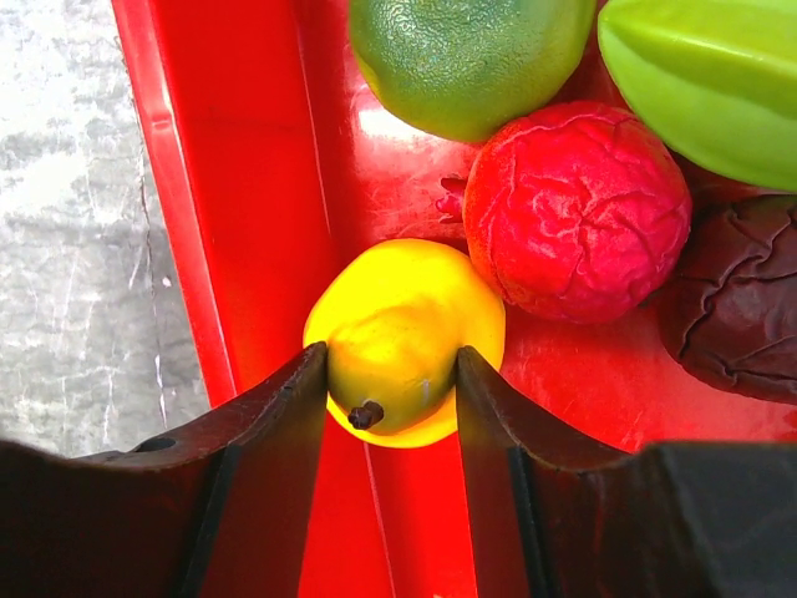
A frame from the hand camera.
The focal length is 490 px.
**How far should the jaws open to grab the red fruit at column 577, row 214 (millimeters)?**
59

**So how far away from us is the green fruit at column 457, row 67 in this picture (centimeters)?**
13.4

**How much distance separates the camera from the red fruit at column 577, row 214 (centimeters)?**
12.4

